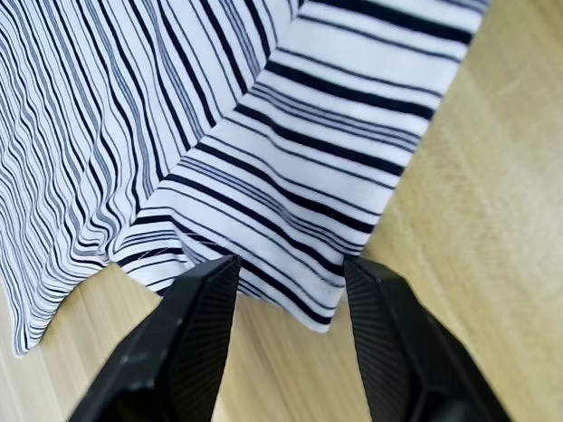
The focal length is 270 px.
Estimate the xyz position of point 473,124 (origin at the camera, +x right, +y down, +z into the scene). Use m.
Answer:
(0.053, -0.024, 0.077)

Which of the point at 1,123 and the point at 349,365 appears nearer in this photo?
the point at 349,365

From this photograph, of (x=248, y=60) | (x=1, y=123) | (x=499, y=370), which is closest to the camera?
(x=499, y=370)

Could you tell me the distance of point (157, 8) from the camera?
13.2 cm

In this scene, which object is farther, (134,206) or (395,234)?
(134,206)

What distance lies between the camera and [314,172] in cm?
9.5

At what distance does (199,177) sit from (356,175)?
0.068m

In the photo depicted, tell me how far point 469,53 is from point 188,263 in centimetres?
12.8

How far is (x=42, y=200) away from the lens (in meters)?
0.209

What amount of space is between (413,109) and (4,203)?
33.3 cm

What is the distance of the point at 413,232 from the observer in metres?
0.085

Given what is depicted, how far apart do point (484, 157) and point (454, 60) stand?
28 mm

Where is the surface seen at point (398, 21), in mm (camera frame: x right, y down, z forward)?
(34, -54, 82)

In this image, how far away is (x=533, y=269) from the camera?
71 mm

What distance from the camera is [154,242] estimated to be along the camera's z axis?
0.137 m

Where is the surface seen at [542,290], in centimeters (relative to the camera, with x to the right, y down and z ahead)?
(7.0, 2.1, 7.0)

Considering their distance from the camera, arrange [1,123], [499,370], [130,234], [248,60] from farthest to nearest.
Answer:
[1,123] → [130,234] → [248,60] → [499,370]

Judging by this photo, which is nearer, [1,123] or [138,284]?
[138,284]

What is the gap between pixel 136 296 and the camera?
0.160 metres

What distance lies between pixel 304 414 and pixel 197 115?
0.450 ft

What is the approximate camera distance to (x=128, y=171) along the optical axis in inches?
6.03

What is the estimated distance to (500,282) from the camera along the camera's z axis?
0.245 ft

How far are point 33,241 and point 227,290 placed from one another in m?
0.227
